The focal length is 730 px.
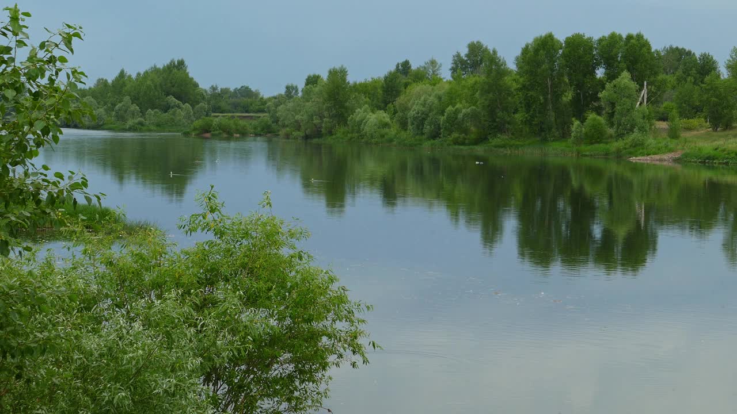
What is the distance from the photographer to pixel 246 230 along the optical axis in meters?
9.20

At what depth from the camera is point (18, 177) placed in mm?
5332

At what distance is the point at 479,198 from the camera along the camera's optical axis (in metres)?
36.1

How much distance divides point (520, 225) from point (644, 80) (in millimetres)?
57521

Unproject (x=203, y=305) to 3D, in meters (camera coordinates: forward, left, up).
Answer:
(8.42, 1.90, -1.13)

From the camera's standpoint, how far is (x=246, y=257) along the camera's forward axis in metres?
9.10

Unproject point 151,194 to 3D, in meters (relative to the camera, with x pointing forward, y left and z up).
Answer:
(34.12, 10.13, 0.60)

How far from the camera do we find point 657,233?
26844mm

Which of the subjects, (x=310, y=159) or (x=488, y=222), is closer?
(x=488, y=222)

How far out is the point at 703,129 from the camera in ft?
246

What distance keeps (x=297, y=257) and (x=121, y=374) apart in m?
3.38

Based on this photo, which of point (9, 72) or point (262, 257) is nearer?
point (9, 72)

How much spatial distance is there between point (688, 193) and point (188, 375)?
37.4 m

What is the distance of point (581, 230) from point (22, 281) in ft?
77.3

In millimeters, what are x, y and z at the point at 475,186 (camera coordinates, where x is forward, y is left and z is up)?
(41875, -6107, 1202)

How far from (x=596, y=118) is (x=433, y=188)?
124 feet

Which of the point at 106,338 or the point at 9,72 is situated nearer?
the point at 9,72

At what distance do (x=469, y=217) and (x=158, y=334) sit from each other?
23.6 metres

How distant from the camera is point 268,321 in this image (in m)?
8.35

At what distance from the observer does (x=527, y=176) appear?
1927 inches

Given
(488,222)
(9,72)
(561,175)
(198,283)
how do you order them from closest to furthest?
(9,72) < (198,283) < (488,222) < (561,175)

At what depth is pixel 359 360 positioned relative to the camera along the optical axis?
12805 mm

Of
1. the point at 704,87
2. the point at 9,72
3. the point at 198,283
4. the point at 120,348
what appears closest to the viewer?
the point at 9,72
